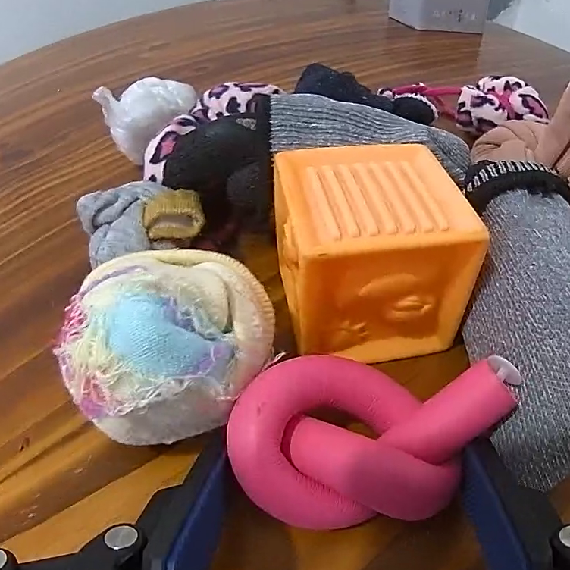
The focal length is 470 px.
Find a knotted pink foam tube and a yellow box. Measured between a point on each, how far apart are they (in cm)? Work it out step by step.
Knotted pink foam tube: pixel (313, 474), depth ≈ 11.0 cm
Yellow box: pixel (380, 241), depth ≈ 12.0 cm
Gap across the image ≈ 6.0 cm
Depth gap = 12.0 - 11.0 = 1.0 cm
Total distance = sqrt(gap across the image^2 + depth gap^2) = sqrt(6.0^2 + 1.0^2) = 6.1 cm
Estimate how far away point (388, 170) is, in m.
0.142
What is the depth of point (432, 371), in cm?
15.8
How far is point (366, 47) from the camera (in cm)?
39.9
